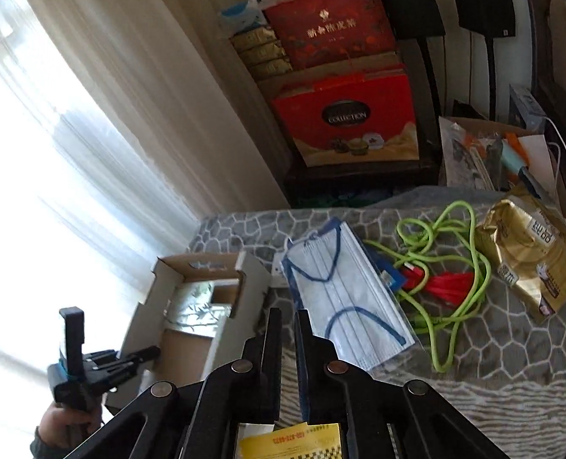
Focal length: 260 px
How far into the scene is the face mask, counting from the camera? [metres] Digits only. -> 0.254
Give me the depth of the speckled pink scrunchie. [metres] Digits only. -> speckled pink scrunchie not found
